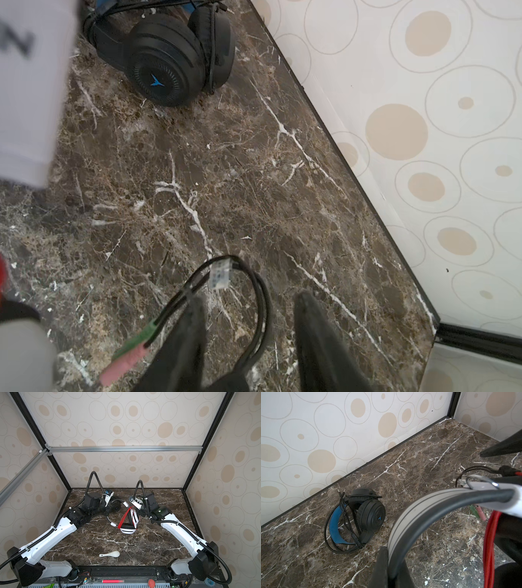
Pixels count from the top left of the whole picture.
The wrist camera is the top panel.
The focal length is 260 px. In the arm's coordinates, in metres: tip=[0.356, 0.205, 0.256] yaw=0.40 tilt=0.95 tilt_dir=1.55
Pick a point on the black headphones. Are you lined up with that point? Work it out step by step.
Black headphones: pixel (162, 66)
Going straight down, the gripper lands at: (142, 280)
Error right in the image ≈ -0.021 m (measured parallel to the ground, though from here the point appears right of the landing spot)
Error up in the image ≈ 0.212 m
Image right, in the arm's axes = (cos(yaw), sin(yaw)) = (cos(0.40), sin(0.40)) = (0.921, 0.389)
Image up, in the arm's axes = (-sin(yaw), cos(yaw)) = (-0.389, 0.921)
Move = error right * image right + error up * image up = -0.021 * (0.921, 0.389) + 0.212 * (-0.389, 0.921) = (-0.102, 0.187) m
New position = tip + move = (0.356, 0.205) + (-0.102, 0.187) = (0.254, 0.392) m
Distance to move = sqrt((-0.102)^2 + 0.187^2) = 0.213 m
Lined up (within 0.02 m)? 0.213 >= 0.02, so no
